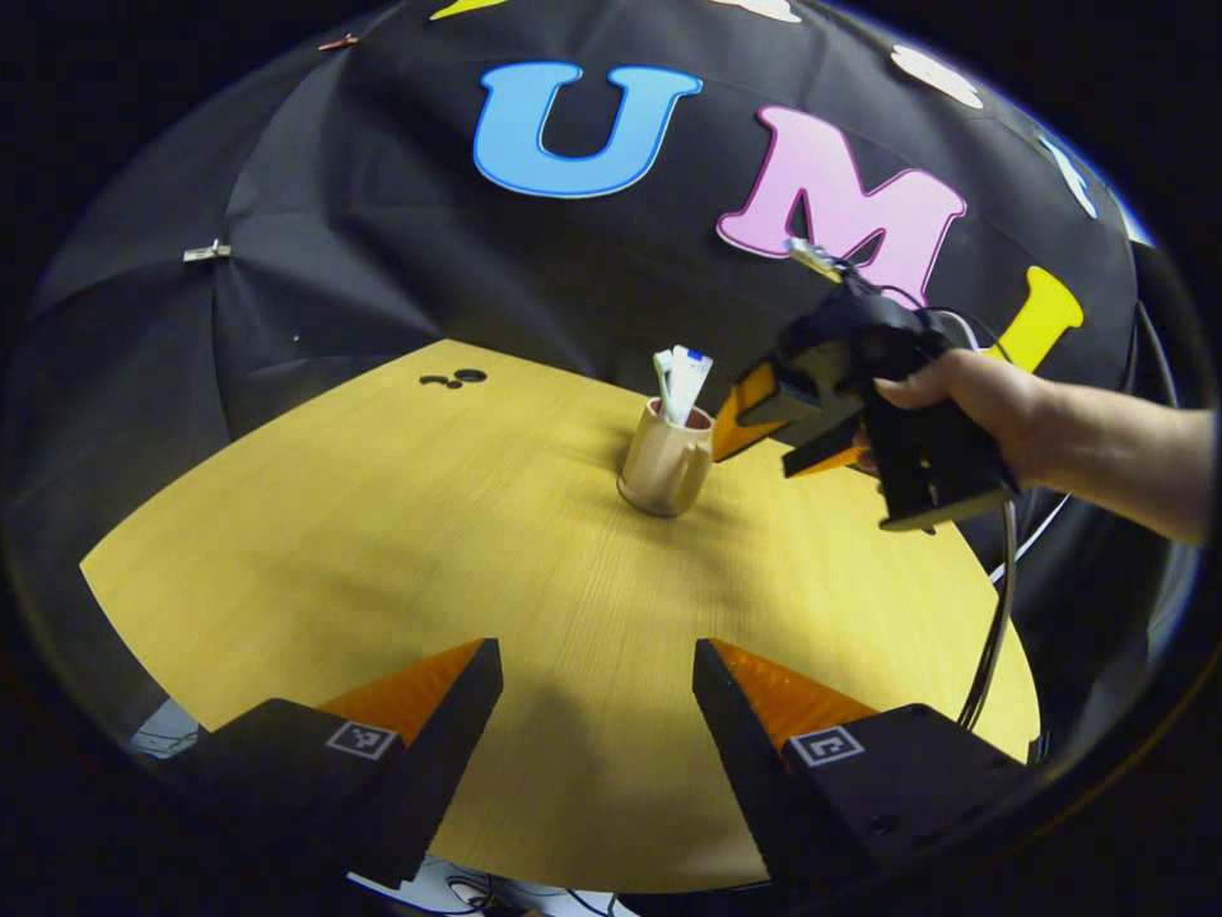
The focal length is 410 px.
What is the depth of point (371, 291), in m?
0.578
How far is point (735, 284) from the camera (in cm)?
53.4
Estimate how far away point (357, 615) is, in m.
0.224
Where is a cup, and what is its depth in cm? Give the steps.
Position in the image: (671, 450)
Endpoints: (630, 445), (706, 473)
Span in the image = √((706 - 630)² + (473 - 445)²) = 81 px
Physical span ≈ 8.6 cm
Depth = focal length · physical span / span in the image = 410 · 8.6 / 81 = 43.5 cm
